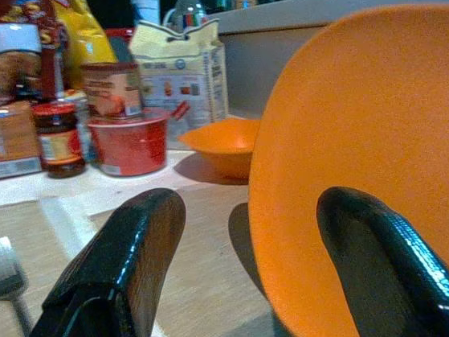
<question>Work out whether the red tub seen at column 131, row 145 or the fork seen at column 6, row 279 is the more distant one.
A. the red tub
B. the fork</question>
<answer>A.</answer>
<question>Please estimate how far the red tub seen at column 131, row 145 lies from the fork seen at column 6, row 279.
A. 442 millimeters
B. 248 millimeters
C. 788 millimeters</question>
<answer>B.</answer>
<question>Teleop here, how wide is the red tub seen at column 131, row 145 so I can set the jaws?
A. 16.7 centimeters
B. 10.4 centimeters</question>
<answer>B.</answer>
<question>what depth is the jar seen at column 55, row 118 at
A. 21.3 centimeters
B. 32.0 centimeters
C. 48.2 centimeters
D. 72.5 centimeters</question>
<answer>C.</answer>
